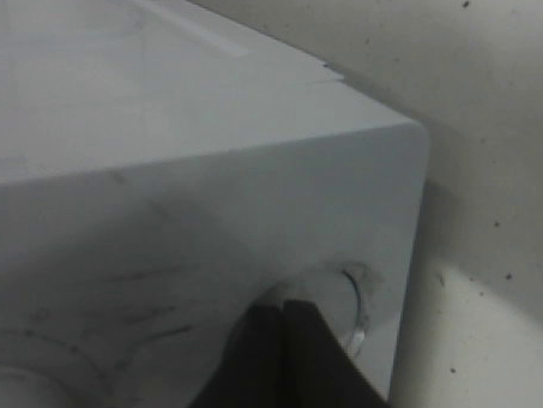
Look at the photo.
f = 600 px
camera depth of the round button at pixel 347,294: 0.128 m
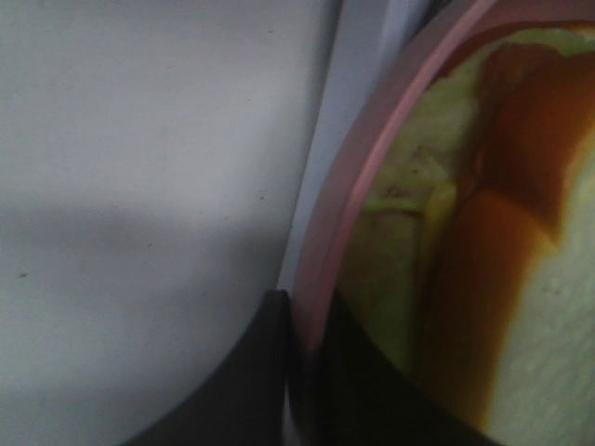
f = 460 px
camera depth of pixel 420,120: 0.118 m
